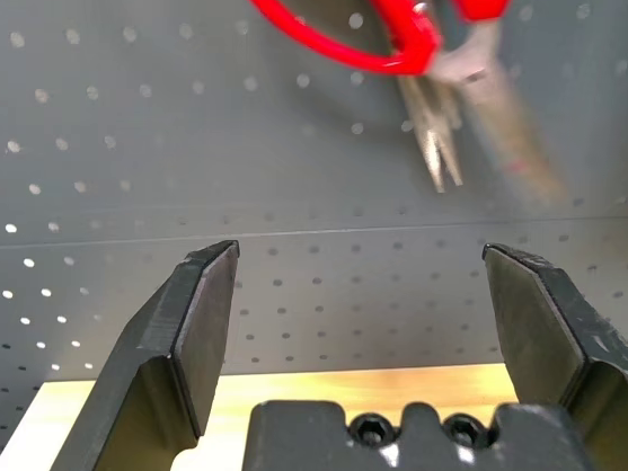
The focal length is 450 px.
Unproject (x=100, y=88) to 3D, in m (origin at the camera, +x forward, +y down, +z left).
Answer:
(0.198, -0.065, 0.093)

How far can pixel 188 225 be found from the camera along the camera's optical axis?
23.7 cm

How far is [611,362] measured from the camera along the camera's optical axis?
0.076 metres

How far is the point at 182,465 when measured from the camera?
0.275 m

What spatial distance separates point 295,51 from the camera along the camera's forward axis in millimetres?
187

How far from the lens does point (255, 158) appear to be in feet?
0.704

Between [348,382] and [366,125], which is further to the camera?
[348,382]

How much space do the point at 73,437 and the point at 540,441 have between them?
67mm

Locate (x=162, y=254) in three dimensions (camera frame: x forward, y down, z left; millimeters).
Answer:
(247, 10, 83)

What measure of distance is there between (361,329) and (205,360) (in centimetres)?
19.0

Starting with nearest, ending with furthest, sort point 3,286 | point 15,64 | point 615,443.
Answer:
point 615,443, point 15,64, point 3,286

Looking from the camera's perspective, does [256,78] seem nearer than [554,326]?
No

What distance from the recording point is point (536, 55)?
185 millimetres

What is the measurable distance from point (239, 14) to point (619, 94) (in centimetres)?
17.1

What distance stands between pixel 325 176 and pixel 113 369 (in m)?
0.158

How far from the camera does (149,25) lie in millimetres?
183

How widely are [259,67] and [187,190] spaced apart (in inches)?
2.86

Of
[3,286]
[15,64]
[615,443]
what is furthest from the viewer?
[3,286]

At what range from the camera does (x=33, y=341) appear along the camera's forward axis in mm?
289

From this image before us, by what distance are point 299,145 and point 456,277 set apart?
11.9 cm

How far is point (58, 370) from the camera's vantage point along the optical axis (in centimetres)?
30.4

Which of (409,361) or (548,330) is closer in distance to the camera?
(548,330)

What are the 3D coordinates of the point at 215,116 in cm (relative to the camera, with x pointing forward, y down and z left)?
(20.3, -5.4, 4.5)
